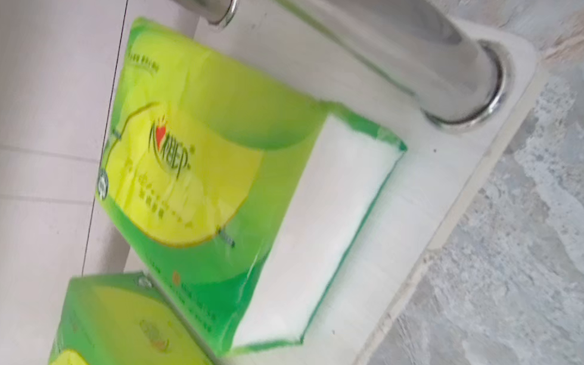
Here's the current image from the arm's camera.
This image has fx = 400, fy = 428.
closer to camera (the spot at pixel x=273, y=175 vs the spot at pixel x=108, y=145)	the spot at pixel x=273, y=175
the spot at pixel x=84, y=153 distance to camera	32.7 cm
the spot at pixel x=164, y=229 camera depth	17.4 cm
